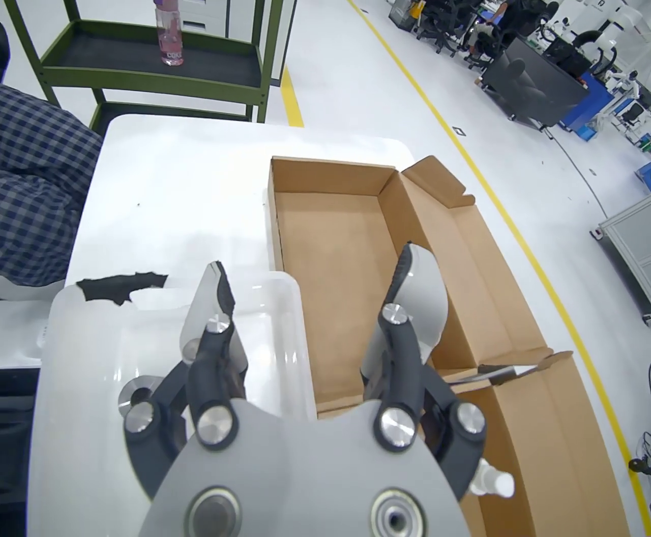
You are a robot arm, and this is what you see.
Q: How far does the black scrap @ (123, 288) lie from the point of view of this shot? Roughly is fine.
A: Its depth is about 8 inches.
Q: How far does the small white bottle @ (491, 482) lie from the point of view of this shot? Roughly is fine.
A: Its depth is about 6 inches.
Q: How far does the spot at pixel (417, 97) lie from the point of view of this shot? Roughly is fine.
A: Its depth is about 86 inches.
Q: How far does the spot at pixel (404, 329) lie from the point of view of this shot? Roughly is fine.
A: Its depth is about 3 inches.
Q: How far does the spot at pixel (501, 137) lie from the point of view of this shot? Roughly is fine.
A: Its depth is about 93 inches.
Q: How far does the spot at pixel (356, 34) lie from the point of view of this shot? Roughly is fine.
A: Its depth is about 101 inches.
